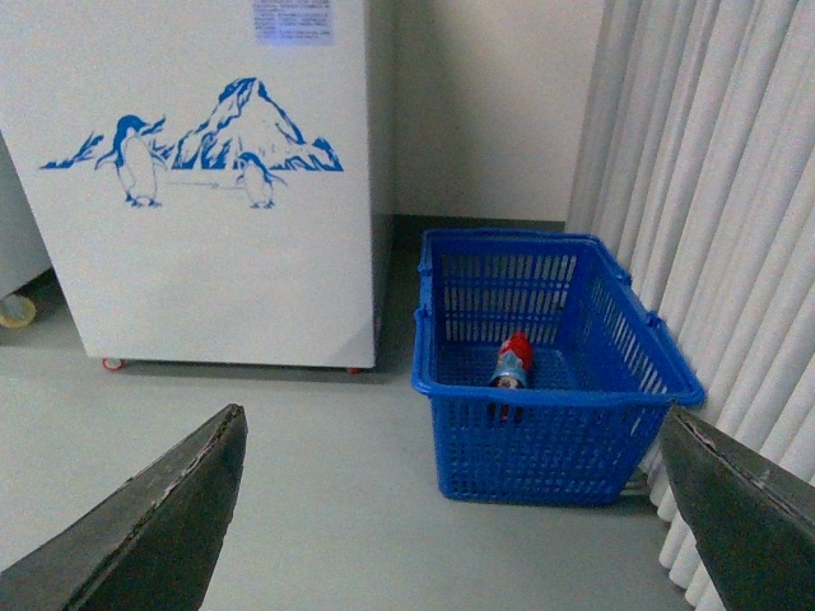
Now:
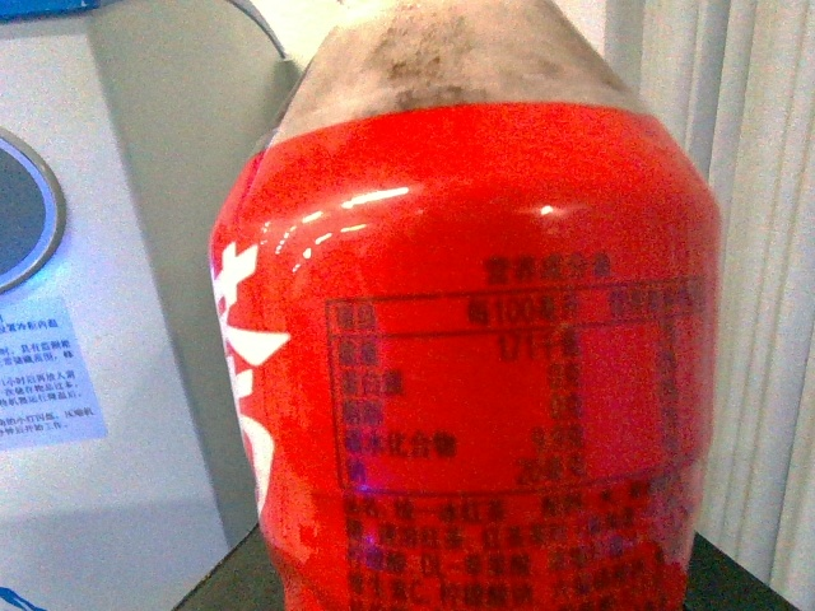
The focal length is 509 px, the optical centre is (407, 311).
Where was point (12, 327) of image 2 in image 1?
out of view
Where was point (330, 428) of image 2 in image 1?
moved
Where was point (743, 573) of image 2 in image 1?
on the gripper
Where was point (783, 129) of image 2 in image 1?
out of view
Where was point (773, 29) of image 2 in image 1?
out of view
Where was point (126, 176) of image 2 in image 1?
out of view
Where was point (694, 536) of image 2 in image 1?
on the gripper
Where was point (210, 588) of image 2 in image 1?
on the gripper
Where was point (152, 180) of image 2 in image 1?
out of view
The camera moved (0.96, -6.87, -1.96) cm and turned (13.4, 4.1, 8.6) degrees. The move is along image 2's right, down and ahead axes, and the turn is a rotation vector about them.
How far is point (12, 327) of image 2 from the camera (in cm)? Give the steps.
Same point in image 1: out of view, so can't triangulate
Estimated depth: about 23.1 cm
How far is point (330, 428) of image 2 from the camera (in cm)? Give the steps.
Same point in image 1: it moved, so can't triangulate
Estimated depth: about 6.0 cm
